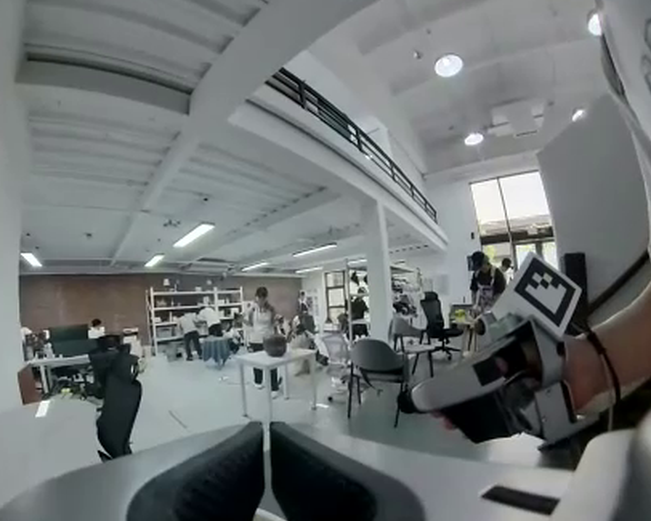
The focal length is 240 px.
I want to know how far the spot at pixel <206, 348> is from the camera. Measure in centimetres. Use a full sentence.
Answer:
The spot at pixel <206, 348> has a depth from the camera of 426.8 cm.
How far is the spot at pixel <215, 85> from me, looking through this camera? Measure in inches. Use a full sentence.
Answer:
Measured from the camera, the spot at pixel <215, 85> is 50.1 in away.
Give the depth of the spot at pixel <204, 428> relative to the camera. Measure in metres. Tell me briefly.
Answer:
The spot at pixel <204, 428> sits 1.930 m from the camera.
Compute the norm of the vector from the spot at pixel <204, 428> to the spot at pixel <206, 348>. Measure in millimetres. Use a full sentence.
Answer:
The direct distance between the spot at pixel <204, 428> and the spot at pixel <206, 348> works out to 2622 mm.
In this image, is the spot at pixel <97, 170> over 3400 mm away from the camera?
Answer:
no
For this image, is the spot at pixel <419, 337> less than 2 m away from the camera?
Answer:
no
